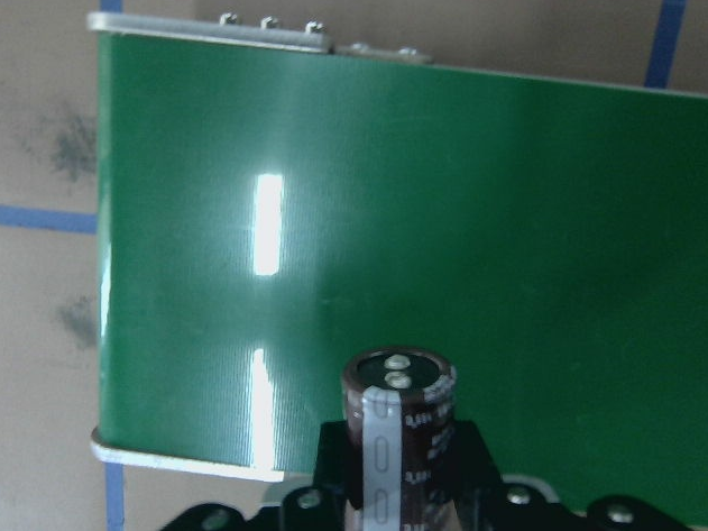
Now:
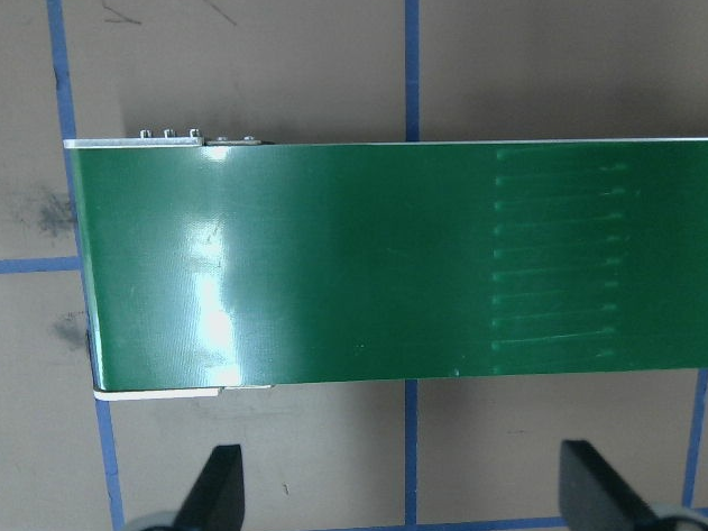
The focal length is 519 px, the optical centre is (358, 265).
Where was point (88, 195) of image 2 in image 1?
[115, 116]
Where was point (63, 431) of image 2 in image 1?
[57, 456]
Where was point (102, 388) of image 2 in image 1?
[103, 437]
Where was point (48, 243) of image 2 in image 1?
[64, 189]
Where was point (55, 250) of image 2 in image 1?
[72, 202]
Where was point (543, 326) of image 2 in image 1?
out of view
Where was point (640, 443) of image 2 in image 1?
out of view
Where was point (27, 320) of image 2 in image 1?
[23, 296]
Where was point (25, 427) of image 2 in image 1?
[7, 441]
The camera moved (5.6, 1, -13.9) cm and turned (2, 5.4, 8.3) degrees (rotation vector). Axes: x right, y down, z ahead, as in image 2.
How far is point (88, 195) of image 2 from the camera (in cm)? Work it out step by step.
Match in image 1: (115, 116)
Lens distortion: small
Corrected for the turn = (115, 116) rotated by (-2, -5.4, -8.3) degrees = (36, 170)
Disparity in x = 36 - 88 = -52 px
Pixels from centre = 36 - 358 = -322 px
Depth = (focal length × move right - pixels from centre × move ahead) / disparity = (519 × 5.6 - (-322) × (-13.9)) / (-52) = (2906.4 - 4475.8) / (-52) = -1569.4 / (-52) = 30.2 cm
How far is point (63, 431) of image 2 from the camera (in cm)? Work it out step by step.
Match in image 1: (57, 456)
Lens distortion: small
Corrected for the turn = (57, 456) rotated by (-2, -5.4, -8.3) degrees = (18, 538)
Disparity in y = 538 - 431 = 107 px
Pixels from centre = 538 - 265 = 273 px
Depth = (focal length × move down - pixels from centre × move ahead) / disparity = (519 × 1 - 273 × (-13.9)) / 107 = (519 - (-3794.7)) / 107 = 4313.7 / 107 = 40.3 cm
